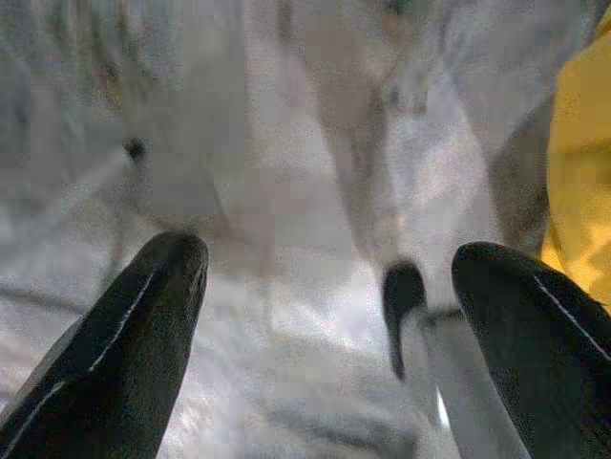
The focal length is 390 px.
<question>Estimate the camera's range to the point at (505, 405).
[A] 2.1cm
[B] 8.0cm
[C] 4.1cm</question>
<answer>B</answer>
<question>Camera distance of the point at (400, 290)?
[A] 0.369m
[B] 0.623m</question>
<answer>B</answer>
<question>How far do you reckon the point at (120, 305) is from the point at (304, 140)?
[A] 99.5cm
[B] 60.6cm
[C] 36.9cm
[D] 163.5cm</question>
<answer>B</answer>
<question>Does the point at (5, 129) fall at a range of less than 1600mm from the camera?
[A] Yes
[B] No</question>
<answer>A</answer>
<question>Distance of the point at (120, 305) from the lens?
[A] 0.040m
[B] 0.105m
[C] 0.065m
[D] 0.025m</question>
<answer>C</answer>
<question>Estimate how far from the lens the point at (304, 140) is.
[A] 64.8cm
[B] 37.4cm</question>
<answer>A</answer>
